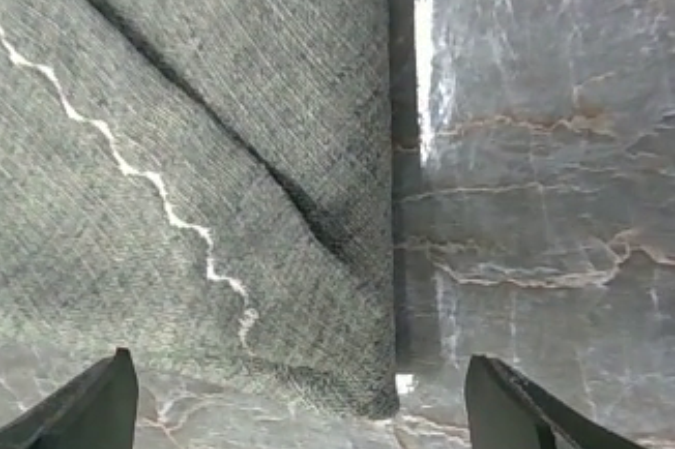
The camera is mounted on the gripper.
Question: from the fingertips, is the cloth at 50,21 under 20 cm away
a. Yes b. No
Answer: a.

